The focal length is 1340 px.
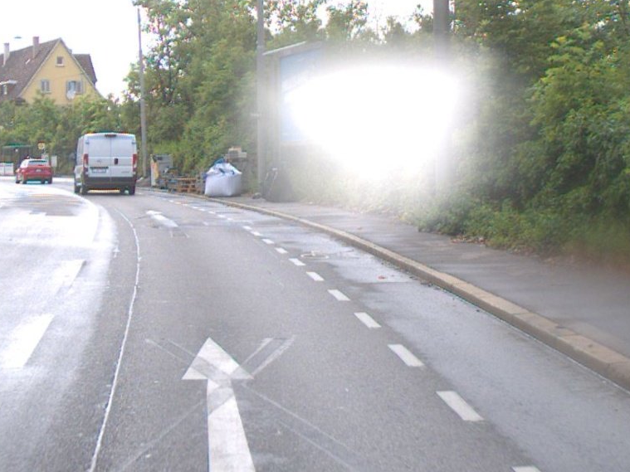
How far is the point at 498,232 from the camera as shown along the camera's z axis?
1883cm

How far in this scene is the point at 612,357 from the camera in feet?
30.7

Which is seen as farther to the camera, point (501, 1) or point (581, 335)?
point (501, 1)

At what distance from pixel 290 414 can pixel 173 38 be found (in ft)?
230

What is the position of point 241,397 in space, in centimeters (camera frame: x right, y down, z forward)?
(-45, 94, 825)

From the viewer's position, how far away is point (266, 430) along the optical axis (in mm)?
7355

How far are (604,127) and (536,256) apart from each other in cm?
191

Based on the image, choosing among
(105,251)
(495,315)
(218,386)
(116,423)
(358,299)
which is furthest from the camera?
(105,251)

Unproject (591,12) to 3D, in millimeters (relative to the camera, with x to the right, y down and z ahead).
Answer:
(4100, -3162, 19867)

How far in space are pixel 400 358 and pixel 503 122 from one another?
11.8m

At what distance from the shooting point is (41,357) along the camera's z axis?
393 inches

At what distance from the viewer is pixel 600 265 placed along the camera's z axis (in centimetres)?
1508

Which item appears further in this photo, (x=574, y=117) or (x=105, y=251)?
(x=105, y=251)

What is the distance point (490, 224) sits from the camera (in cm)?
1964

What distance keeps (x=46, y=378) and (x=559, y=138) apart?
33.7ft

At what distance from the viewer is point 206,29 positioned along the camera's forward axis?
72.4 meters

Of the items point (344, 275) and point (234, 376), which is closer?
point (234, 376)

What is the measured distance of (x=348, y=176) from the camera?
35.2 meters

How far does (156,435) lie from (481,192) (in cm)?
1419

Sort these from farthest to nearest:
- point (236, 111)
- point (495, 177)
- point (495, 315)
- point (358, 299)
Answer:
point (236, 111) → point (495, 177) → point (358, 299) → point (495, 315)

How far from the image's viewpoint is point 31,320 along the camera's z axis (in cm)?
1188

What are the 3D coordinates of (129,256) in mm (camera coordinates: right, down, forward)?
(-2599, 273, 18795)

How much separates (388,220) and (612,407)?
16966mm
